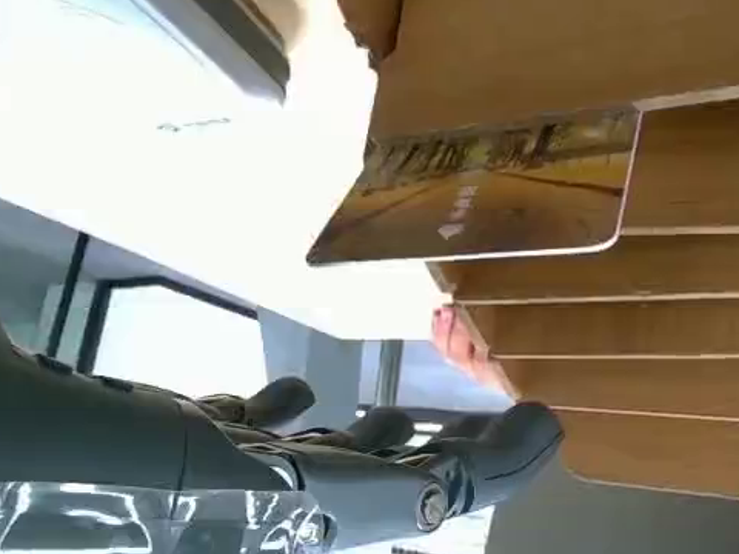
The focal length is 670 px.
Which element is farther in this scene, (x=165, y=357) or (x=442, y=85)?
(x=165, y=357)

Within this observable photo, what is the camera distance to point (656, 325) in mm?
168

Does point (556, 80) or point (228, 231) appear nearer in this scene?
point (556, 80)

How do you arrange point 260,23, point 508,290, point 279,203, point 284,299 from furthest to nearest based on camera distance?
point 284,299
point 279,203
point 260,23
point 508,290

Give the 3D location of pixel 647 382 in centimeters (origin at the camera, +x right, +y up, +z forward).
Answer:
(7.9, -3.0, 18.6)

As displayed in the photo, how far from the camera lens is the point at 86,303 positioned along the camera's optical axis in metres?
3.765

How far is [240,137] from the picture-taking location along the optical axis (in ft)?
1.040

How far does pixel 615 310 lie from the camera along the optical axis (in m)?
0.175

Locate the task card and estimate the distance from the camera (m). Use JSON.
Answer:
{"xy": [478, 203], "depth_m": 0.110}

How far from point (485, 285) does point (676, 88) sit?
7.6 centimetres

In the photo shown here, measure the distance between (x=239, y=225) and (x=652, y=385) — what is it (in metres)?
0.313

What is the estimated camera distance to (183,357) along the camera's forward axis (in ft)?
12.361

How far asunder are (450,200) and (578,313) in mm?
82

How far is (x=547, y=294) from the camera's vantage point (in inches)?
6.38

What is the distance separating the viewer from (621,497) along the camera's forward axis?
0.306 meters

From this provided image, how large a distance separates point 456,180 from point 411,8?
50 mm

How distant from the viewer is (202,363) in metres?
3.828

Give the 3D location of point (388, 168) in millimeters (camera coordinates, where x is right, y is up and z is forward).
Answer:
(4, 22, 132)
